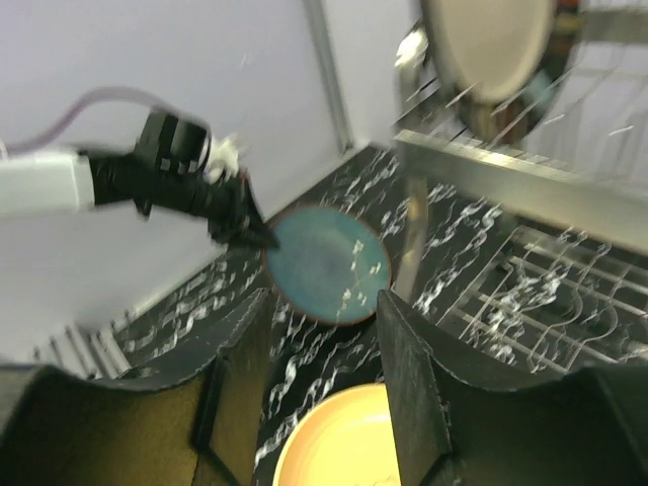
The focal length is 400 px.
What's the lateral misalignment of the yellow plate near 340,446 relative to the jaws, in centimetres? right by 1.5 cm
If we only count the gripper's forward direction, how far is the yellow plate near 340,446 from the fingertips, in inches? 0.9 in
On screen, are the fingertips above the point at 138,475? yes
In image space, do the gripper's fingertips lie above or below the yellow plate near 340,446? above
